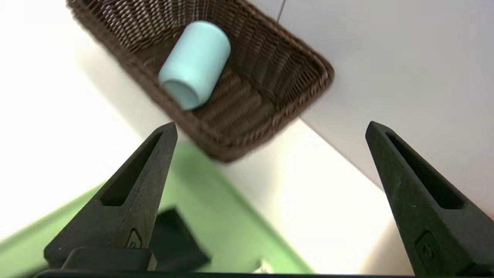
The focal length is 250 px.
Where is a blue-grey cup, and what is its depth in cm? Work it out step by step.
Location: (195, 63)
Opposite edges: (171, 50), (218, 78)
Size in the image = √((218 - 171)² + (78 - 50)²) = 55 px
Actual size ≈ 6.7 cm
Depth = focal length · actual size / size in the image = 250 · 6.7 / 55 = 30.5 cm
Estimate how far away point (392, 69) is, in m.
0.265
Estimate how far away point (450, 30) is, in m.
0.216
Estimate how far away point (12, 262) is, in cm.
22.0
